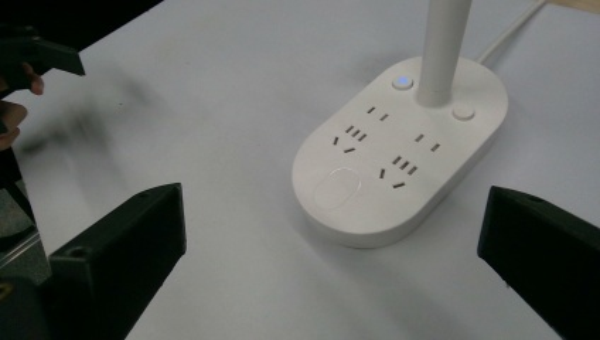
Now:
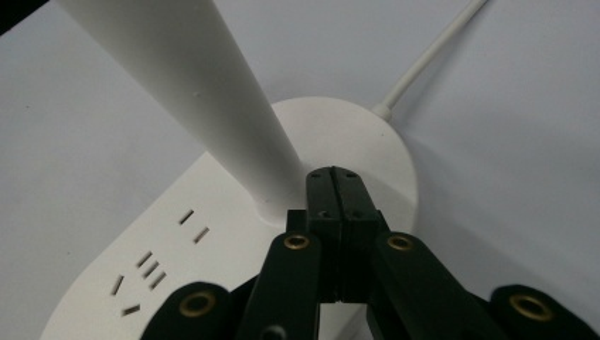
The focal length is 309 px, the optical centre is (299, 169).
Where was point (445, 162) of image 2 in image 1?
[510, 97]
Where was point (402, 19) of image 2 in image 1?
[477, 21]
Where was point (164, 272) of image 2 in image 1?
[365, 134]
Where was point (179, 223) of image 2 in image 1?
[367, 112]
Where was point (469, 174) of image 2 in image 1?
[525, 103]
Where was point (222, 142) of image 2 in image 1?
[445, 49]
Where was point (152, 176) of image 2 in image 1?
[312, 104]
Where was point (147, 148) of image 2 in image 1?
[303, 88]
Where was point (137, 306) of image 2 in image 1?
[353, 148]
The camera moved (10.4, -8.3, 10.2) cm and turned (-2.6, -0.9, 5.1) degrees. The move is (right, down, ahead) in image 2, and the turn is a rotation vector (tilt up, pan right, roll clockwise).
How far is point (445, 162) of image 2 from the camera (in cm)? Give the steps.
In image 1: (510, 97)
Lens distortion: small
Without the rotation = (510, 97) rotated by (2.6, 0.9, -5.1) degrees = (512, 62)
Parallax in y = 62 - 162 = -100 px
Pixels from centre = 62 - 169 = -107 px
Depth = (focal length * move down - pixels from centre * move ahead) / parallax = (309 * (-8.3) - (-107) * 10.2) / (-100) = (-2564.7 - (-1091.4)) / (-100) = -1473.3 / (-100) = 14.7 cm
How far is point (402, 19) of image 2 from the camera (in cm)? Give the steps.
In image 1: (477, 21)
Lens distortion: small
Without the rotation = (477, 21) rotated by (2.6, 0.9, -5.1) degrees = (473, -14)
Parallax in x = 473 - 402 = 71 px
Pixels from centre = 473 - 299 = 174 px
Depth = (focal length * move right - pixels from centre * move ahead) / parallax = (309 * 10.4 - 174 * 10.2) / 71 = (3213.6 - 1774.8) / 71 = 1438.8 / 71 = 20.3 cm
